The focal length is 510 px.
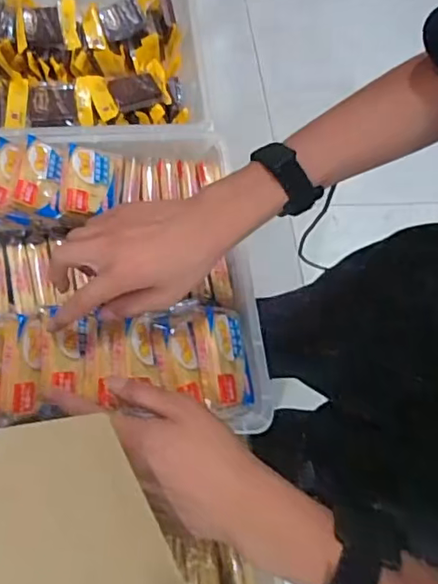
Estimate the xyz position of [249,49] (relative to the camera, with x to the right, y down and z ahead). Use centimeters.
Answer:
(9.4, -67.0, 134.3)

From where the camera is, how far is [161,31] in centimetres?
62.4

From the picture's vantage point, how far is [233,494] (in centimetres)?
38.9

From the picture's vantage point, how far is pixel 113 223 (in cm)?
41.7

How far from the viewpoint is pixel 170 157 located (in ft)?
1.84

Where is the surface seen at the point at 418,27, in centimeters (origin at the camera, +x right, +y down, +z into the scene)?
(57.5, -76.5, 146.5)

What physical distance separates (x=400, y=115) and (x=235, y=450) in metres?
0.27

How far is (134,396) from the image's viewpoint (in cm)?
42.3

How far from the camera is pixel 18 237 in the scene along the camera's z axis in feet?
1.66

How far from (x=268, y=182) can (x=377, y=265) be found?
238 millimetres

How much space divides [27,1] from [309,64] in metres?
1.09

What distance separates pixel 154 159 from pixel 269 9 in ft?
3.83

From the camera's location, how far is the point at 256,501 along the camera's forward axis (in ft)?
1.27

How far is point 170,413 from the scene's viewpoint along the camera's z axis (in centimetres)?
41.4

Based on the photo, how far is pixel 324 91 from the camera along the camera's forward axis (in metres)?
1.42

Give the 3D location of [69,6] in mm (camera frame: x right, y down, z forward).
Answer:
(-193, -375, 586)

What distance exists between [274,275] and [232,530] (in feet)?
2.21
